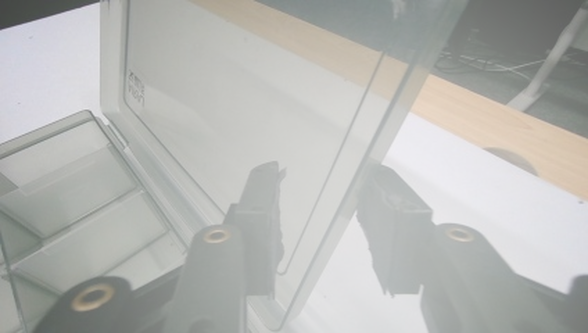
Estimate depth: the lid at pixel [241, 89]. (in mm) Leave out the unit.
113
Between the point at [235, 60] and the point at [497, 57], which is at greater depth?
point at [497, 57]
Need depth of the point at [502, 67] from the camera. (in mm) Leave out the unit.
1506
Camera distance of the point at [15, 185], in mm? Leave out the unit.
188
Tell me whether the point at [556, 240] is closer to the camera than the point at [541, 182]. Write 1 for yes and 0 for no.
1
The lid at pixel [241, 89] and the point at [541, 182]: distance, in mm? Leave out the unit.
219
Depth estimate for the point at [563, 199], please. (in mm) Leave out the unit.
200
